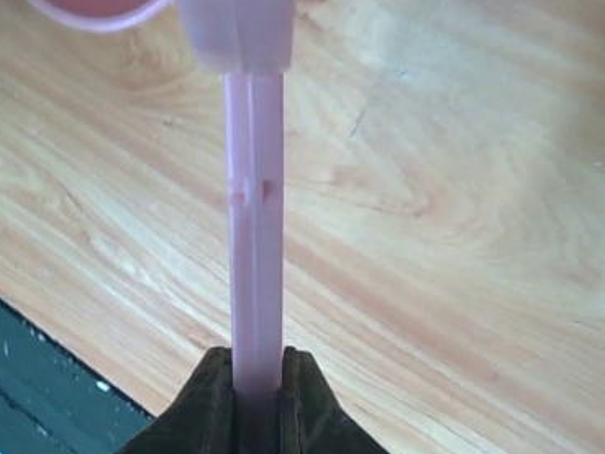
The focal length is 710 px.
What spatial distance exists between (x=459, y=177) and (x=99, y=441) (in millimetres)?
246

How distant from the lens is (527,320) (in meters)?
0.21

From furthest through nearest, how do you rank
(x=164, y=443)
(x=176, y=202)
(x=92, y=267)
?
(x=92, y=267) → (x=176, y=202) → (x=164, y=443)

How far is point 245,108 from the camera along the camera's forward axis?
10.7cm

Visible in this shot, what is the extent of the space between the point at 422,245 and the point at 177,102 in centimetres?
9.6

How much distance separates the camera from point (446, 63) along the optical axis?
0.629 feet

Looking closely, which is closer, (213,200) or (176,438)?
(176,438)

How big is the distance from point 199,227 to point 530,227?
119mm

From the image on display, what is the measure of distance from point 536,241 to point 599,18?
59 mm

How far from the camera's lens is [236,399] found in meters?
0.12

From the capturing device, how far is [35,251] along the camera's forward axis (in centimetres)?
32.0

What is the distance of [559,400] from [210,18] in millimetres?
165

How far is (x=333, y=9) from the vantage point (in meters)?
0.20

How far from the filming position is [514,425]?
22.4cm

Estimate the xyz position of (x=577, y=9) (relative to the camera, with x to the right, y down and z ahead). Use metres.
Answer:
(0.064, -0.050, 0.172)

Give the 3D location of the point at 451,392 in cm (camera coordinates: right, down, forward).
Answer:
(4.9, 5.5, 23.1)

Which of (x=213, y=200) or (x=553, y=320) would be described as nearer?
(x=553, y=320)

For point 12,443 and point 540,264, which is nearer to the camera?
point 540,264

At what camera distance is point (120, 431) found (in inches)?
13.32

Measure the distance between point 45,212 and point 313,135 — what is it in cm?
14.5

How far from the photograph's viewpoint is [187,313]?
28.3 centimetres

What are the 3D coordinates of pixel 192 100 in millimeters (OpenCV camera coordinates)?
(-38, -42, 239)

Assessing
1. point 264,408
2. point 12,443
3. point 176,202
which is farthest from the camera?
point 12,443
